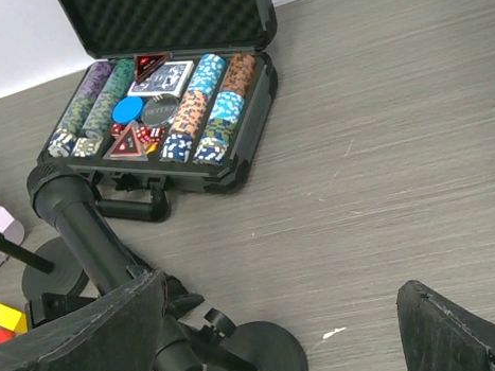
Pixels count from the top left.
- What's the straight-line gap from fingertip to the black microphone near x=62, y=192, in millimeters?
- 283 millimeters.
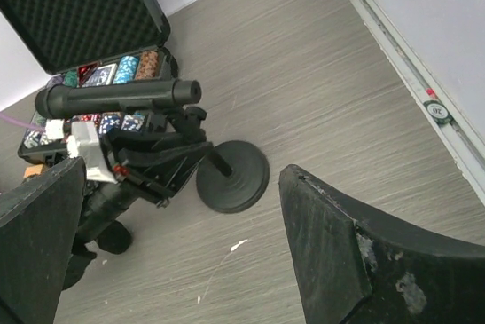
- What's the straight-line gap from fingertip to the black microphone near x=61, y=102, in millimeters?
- 345 millimeters.
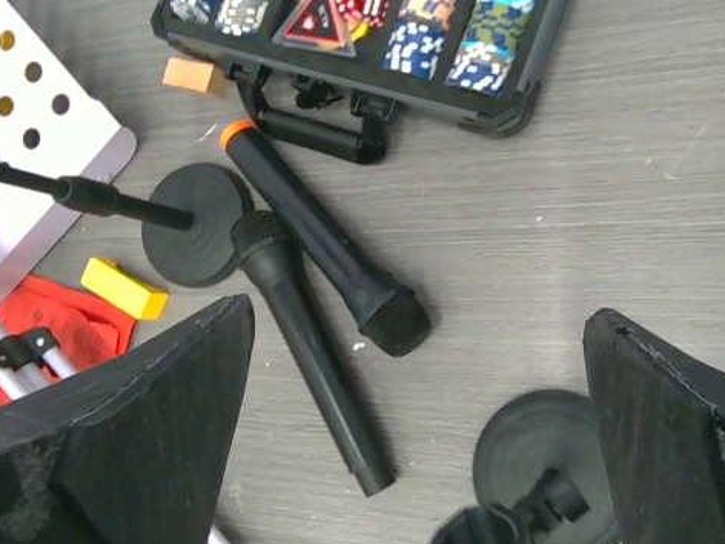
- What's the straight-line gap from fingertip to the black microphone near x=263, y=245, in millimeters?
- 381 millimeters.
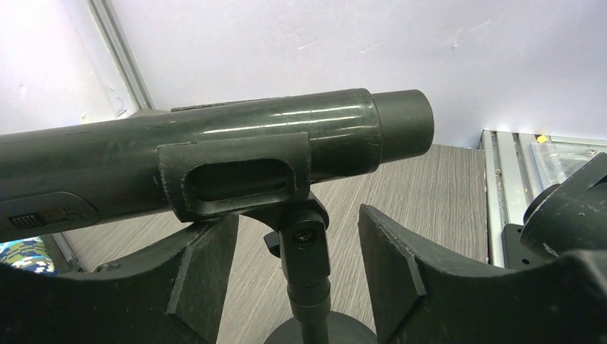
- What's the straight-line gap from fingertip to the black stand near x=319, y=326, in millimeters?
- 64 millimeters.
